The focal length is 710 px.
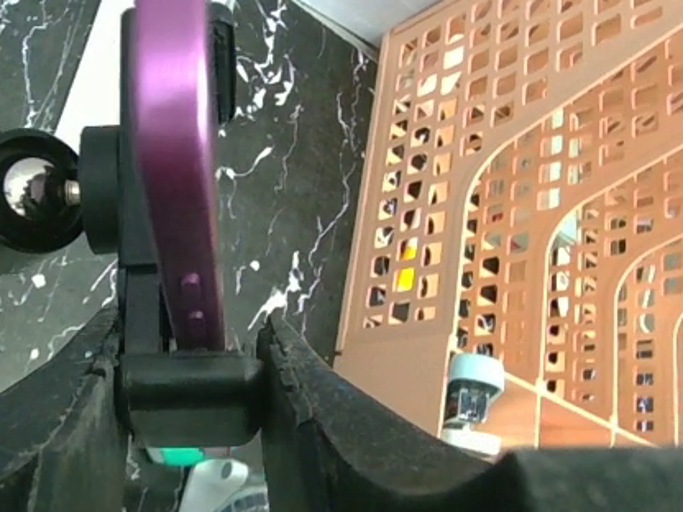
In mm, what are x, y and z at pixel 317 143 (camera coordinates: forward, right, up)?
(484, -18, 76)

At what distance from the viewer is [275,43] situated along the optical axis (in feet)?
1.562

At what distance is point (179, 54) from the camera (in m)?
0.077

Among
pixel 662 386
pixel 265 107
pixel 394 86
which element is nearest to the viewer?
pixel 265 107

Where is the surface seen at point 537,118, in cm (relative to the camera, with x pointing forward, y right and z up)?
(41.2, 10.4, 7.5)

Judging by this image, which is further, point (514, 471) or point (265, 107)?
point (265, 107)

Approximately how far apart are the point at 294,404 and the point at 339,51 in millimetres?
455

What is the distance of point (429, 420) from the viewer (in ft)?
1.263

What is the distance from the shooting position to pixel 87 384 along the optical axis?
0.095 meters

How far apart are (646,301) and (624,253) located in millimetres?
85

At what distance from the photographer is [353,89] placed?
521 millimetres

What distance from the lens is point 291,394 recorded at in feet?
0.320

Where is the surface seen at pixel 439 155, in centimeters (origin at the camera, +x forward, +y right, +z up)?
(46.5, 5.9, 6.4)

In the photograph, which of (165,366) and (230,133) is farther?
(230,133)

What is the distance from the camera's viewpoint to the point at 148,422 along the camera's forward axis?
11.5cm

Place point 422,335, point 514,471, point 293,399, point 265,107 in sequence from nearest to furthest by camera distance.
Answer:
point 514,471 → point 293,399 → point 422,335 → point 265,107

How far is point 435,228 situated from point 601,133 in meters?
0.131

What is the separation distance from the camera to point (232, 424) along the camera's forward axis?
118mm

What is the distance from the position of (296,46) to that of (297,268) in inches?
6.15

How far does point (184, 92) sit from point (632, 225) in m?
0.516

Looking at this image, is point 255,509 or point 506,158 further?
point 506,158

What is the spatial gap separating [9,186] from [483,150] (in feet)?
1.046

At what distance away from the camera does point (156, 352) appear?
0.115 meters
